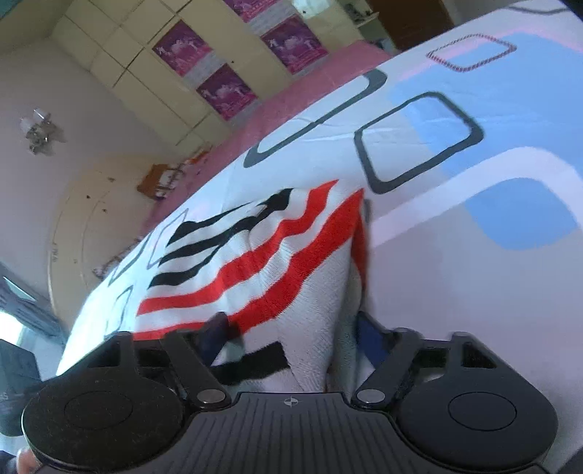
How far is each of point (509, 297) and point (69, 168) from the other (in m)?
2.151

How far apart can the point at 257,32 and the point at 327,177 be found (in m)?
2.285

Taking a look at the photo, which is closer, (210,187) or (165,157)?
(210,187)

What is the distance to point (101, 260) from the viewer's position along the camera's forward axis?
134.4 centimetres

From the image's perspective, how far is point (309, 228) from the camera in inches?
5.64

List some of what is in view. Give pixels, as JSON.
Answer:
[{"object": "sweater", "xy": [262, 263]}]

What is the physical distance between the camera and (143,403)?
0.157 ft

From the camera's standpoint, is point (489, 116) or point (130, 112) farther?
point (130, 112)

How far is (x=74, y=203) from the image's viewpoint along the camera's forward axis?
1292mm

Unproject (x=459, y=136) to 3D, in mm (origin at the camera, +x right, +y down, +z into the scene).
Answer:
(126, -87, 162)

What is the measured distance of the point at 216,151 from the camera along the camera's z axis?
6.195 ft

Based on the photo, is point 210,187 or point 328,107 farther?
point 210,187

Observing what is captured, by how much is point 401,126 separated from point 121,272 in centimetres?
66.6

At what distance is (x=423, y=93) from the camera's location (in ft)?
0.719

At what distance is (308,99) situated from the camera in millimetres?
1138

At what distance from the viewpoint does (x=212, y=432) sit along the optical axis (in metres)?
0.045

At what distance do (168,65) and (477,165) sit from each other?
8.531ft

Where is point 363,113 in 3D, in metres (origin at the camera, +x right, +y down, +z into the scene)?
(0.080, -0.155, 0.268)
